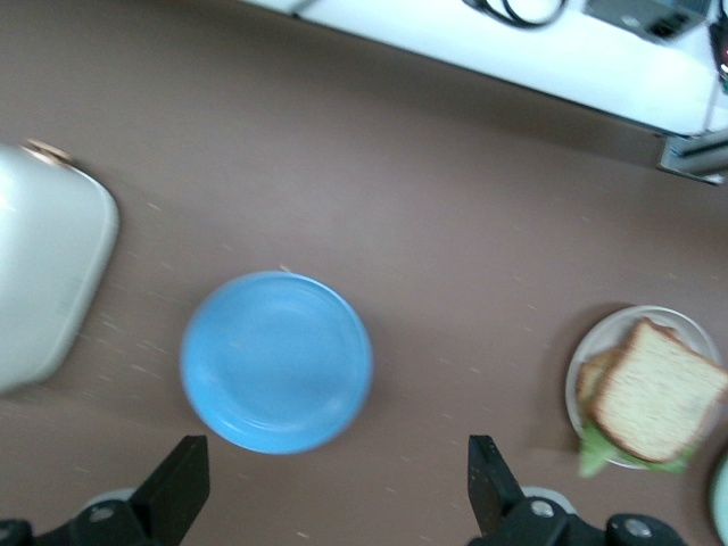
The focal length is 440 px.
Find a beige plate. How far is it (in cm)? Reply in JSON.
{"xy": [611, 331], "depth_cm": 53.1}
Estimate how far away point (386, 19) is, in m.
0.49
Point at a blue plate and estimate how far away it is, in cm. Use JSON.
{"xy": [275, 362], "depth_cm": 49.1}
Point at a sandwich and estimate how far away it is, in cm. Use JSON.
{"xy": [656, 393], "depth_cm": 51.0}
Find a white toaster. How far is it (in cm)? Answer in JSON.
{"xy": [46, 286], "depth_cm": 38.0}
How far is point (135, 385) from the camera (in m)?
0.48
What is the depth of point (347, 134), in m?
0.49
